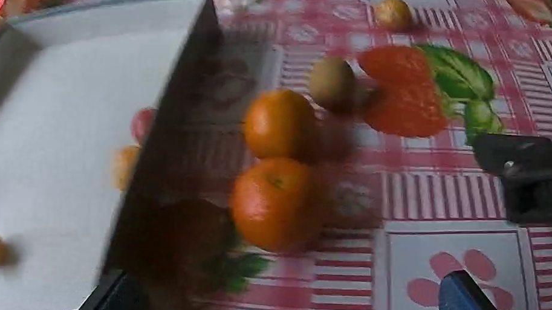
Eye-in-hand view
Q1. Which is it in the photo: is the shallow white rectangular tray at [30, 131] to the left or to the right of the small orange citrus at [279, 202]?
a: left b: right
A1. a

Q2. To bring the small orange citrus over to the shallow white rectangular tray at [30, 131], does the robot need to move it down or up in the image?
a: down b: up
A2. b

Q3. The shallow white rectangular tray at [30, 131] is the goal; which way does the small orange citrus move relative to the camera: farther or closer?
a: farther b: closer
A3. a

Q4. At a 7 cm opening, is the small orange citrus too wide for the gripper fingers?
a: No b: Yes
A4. a

